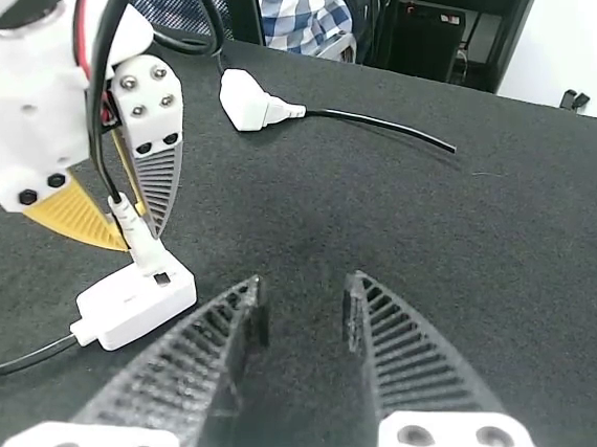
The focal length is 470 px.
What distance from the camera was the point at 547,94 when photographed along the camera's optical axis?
1.553 metres

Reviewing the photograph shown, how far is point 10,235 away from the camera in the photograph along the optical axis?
260 millimetres

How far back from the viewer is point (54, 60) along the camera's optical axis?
13.9 cm

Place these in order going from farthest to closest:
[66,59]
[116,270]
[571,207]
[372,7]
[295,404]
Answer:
[372,7] > [571,207] > [116,270] > [295,404] > [66,59]

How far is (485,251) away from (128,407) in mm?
226

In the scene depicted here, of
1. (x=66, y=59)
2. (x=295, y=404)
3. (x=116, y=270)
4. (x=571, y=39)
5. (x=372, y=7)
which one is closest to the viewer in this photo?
(x=66, y=59)

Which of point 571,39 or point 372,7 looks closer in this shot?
point 372,7

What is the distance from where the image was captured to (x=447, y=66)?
1561 mm

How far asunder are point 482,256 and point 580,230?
7.0cm

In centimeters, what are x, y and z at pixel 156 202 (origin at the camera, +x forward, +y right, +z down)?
(19.8, -5.9, -0.9)

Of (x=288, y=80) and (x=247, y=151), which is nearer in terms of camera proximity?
(x=247, y=151)

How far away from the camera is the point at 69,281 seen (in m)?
0.241

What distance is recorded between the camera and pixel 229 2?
587 mm

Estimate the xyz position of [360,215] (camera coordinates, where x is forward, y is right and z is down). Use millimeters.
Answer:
(283, 37, -5)

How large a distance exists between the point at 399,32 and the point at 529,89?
1.594 feet

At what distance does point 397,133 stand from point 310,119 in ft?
0.212

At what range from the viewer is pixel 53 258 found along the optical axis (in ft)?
0.823

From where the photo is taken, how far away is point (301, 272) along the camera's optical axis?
252 mm

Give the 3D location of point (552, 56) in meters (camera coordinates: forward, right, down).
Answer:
(1.479, 0.797, -0.526)

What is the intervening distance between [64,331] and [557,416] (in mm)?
222

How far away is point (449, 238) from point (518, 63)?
60.62 inches

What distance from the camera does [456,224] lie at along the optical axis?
0.282m
